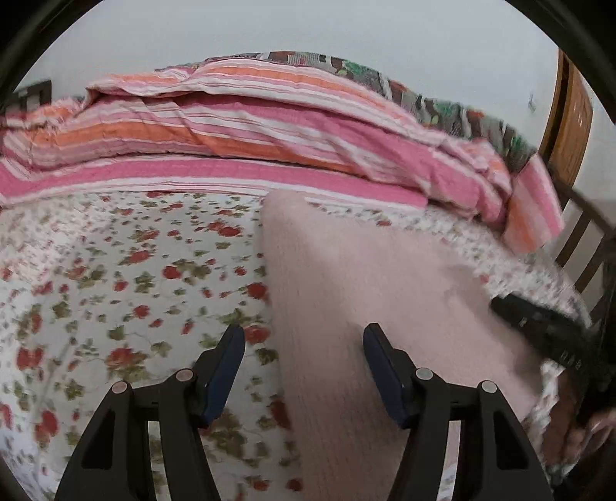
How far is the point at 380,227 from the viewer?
0.822 ft

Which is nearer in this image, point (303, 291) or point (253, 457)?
point (253, 457)

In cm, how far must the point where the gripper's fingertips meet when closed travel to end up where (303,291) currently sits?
3.8

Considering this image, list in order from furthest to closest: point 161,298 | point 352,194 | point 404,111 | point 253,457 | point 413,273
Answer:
point 404,111 → point 352,194 → point 413,273 → point 161,298 → point 253,457

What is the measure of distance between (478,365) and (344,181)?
1.210 feet

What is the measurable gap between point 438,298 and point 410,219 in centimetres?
26.5

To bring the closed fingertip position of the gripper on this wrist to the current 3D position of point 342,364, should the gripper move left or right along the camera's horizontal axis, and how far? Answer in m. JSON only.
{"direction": "right", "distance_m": 0.020}

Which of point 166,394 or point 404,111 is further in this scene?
point 404,111

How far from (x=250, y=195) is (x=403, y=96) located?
1.611 feet

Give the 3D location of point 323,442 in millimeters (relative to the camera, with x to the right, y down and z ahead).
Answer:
(9, 82, 89)

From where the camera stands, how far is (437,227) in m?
0.401

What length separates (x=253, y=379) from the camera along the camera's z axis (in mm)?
132

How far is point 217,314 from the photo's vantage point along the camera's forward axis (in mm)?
164

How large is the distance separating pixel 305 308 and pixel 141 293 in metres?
0.132

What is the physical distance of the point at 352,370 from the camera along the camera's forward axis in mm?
114

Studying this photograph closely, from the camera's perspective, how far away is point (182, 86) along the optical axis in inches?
10.59

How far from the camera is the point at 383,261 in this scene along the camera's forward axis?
0.196 meters

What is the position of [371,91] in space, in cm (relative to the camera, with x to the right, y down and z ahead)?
(14.9, -39.2, 40.2)

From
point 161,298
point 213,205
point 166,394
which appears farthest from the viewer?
point 213,205

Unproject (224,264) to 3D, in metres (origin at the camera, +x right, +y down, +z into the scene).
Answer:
(-0.074, -0.003, 0.209)

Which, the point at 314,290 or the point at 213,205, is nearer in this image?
the point at 314,290

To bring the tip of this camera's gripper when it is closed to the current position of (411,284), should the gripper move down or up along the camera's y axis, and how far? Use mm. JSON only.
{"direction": "up", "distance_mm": 21}

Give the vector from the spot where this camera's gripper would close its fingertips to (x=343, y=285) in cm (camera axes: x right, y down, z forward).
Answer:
(2.7, -2.2, 3.2)

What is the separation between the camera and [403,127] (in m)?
0.377

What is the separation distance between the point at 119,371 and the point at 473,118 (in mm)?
850

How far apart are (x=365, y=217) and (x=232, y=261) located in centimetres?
22.9

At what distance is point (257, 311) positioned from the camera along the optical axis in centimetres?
17.6
